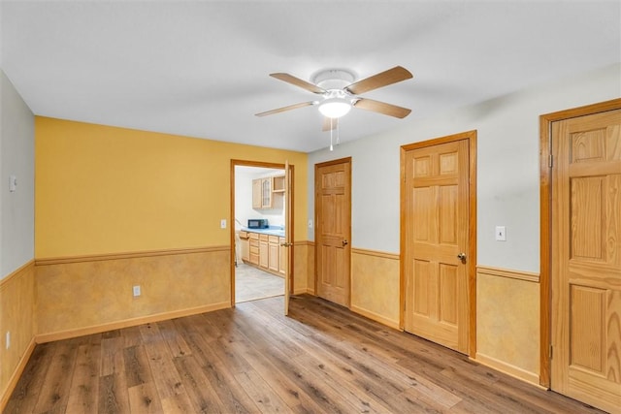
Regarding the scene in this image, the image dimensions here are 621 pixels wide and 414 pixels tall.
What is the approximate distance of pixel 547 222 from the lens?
229cm

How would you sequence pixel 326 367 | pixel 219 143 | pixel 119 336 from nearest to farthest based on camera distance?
pixel 326 367 < pixel 119 336 < pixel 219 143

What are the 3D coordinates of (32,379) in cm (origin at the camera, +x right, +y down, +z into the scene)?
(-220, 136, 242)

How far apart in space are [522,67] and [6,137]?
3.61 m

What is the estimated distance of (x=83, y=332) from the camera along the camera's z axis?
326 centimetres

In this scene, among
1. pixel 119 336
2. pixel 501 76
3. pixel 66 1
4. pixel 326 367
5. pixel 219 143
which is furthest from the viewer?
pixel 219 143

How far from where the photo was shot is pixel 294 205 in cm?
488

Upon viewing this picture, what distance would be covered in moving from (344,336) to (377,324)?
0.56 metres

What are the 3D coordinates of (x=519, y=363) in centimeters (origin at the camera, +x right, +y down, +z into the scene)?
(168, 125, 245)

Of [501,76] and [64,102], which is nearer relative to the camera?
[501,76]

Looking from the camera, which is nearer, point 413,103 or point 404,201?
point 413,103

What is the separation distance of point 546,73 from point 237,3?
2.10 metres

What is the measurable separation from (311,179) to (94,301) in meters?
3.20

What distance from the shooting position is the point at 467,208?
2.82 metres

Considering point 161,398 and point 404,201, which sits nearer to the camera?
point 161,398

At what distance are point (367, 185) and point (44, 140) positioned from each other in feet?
11.5

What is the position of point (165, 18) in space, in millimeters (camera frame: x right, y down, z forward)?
(-715, -928, 1509)

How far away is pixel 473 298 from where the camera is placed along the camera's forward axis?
2.75m

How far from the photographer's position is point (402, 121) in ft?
10.7

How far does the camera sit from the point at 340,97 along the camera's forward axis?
2.10 metres

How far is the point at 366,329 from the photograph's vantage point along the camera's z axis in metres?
3.47

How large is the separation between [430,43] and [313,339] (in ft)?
9.19

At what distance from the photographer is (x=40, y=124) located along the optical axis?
3059 mm
